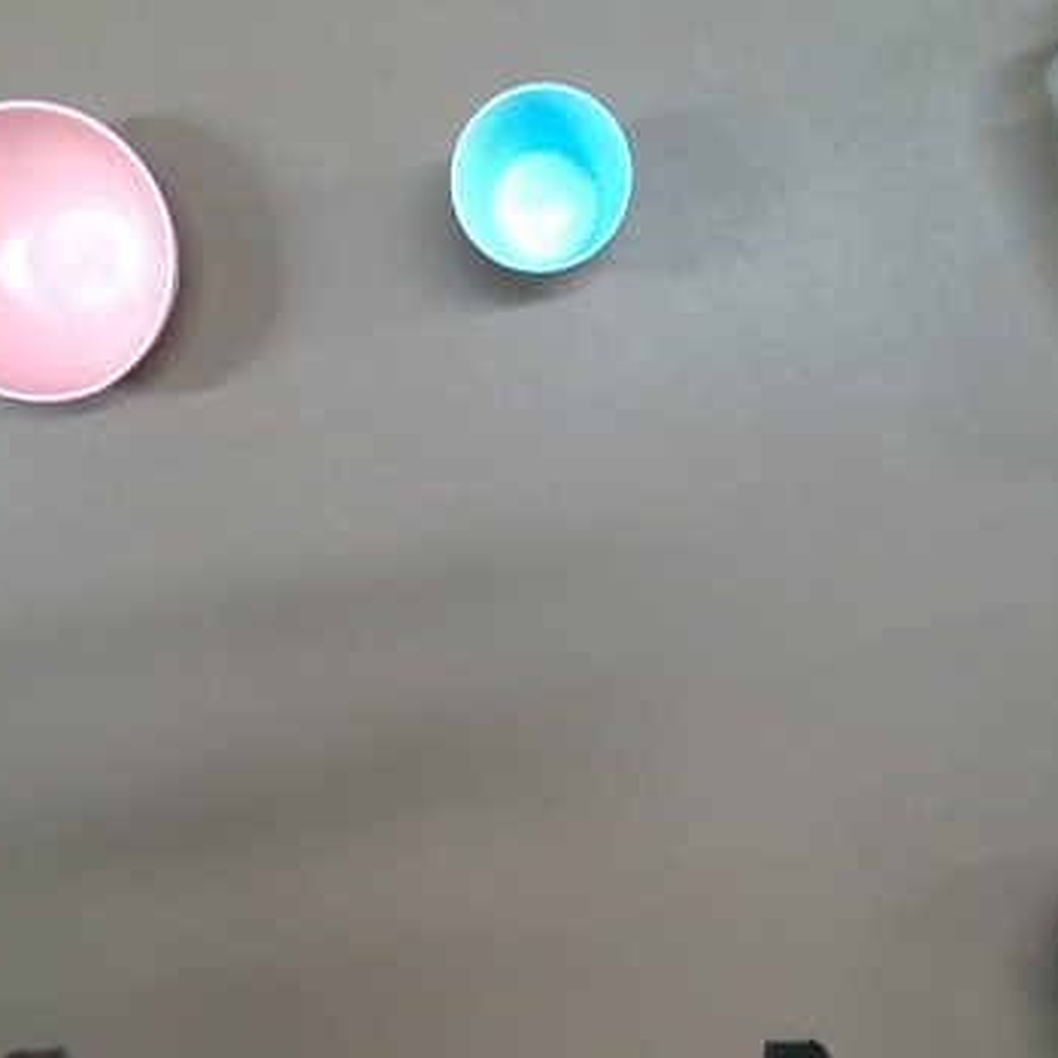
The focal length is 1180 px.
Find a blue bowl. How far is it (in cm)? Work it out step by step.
Position in the image: (544, 174)
Edge pixels: (541, 83), (541, 271)
Apparent span = 271 - 83 = 188 px
True span ≈ 9.1 cm
Depth = focal length · true span / apparent span = 1180 · 9.1 / 188 = 57.1 cm
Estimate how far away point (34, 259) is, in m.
0.580
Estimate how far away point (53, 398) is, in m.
0.556
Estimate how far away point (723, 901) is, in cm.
63.9
